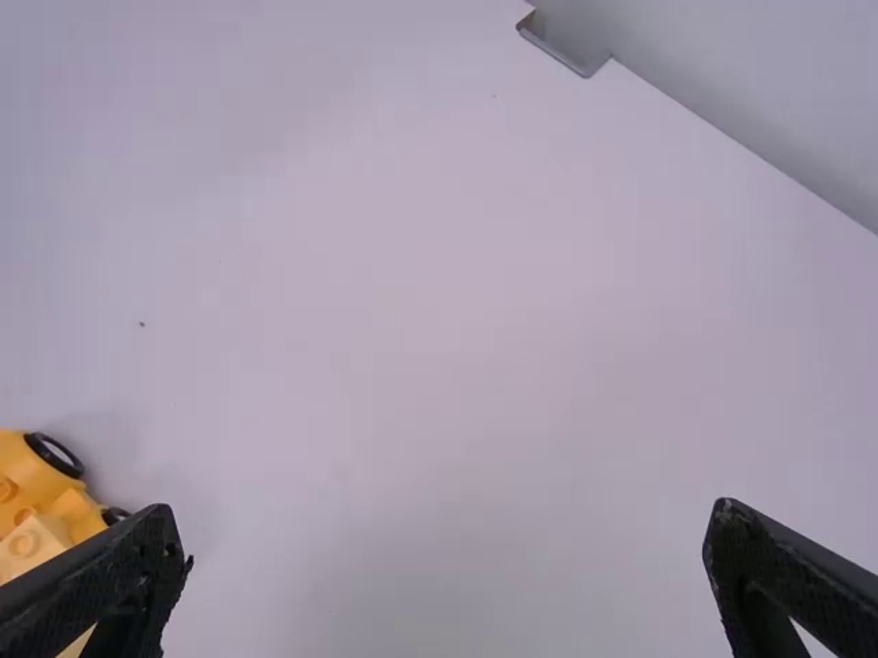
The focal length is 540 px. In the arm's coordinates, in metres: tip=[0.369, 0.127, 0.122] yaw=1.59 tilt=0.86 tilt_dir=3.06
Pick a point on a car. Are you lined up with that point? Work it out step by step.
Car: at (40, 491)
Going straight down, the gripper lands at: (405, 553)
Gap right in the image: about -0.149 m
Gap up in the image: about 0.022 m
Image right, in the arm's axes = (cos(yaw), sin(yaw)) = (cos(1.59), sin(1.59)) = (-0.019, 1.000)
Image up, in the arm's axes = (-sin(yaw), cos(yaw)) = (-1.000, -0.019)
Move = gap right * image right + gap up * image up = -0.149 * (-0.019, 1.000) + 0.022 * (-1.000, -0.019) = (-0.019, -0.149) m
Target = tip + move = (0.369, 0.127) + (-0.019, -0.149) = (0.350, -0.022) m
Length of the move = sqrt((-0.019)^2 + (-0.149)^2) = 0.150 m
Lined up (within 0.02 m)? 0.150 >= 0.02, so no
